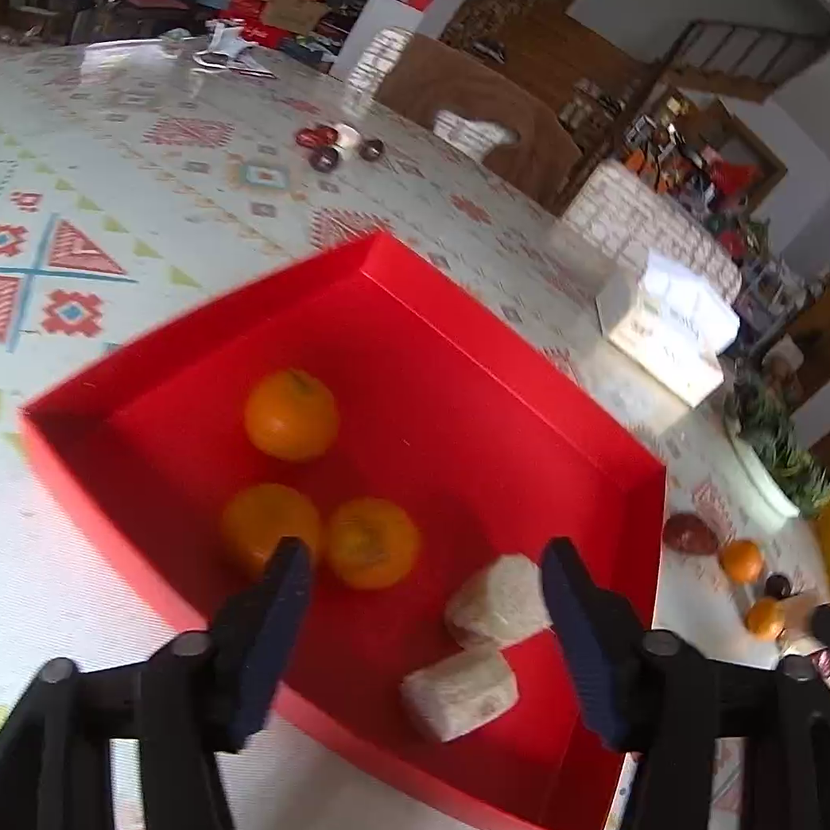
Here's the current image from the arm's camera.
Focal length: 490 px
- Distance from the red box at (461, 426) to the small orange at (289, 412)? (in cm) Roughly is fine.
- around 11 cm
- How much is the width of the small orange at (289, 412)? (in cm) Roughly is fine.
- around 4 cm
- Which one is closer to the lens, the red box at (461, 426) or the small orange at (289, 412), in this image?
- the small orange
